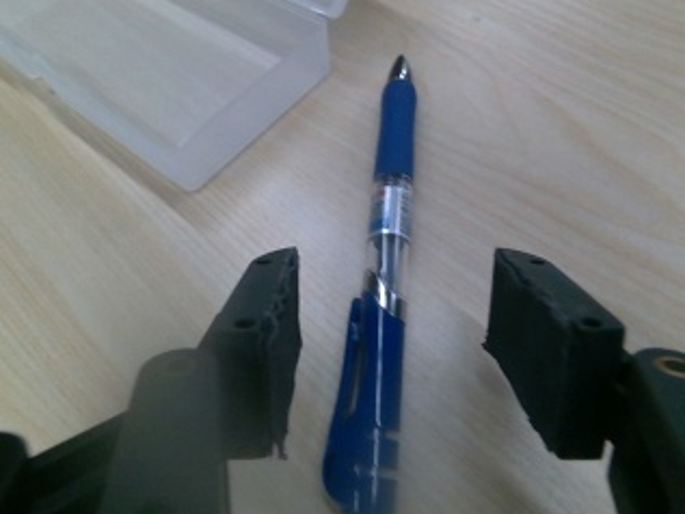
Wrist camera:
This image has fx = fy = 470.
Seen from the camera, which is farther off, the spot at pixel (418, 115) or the spot at pixel (346, 366)? Answer in JSON.
Answer:
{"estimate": "spot at pixel (418, 115)"}
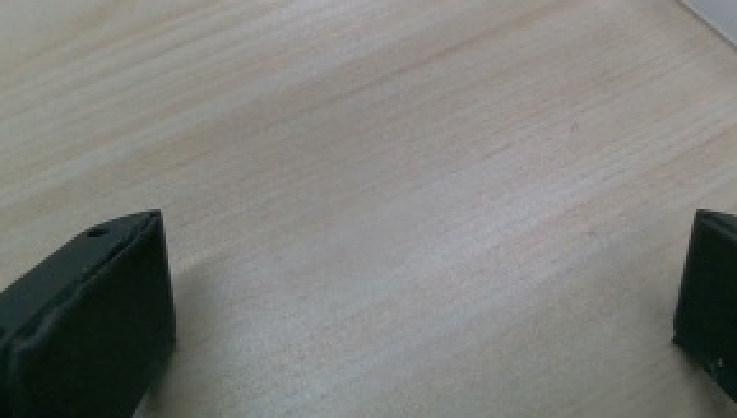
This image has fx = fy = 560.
Seen from the camera, which is farther off, the spot at pixel (539, 36) or the spot at pixel (427, 266)? Answer in JSON.
Answer:
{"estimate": "spot at pixel (539, 36)"}
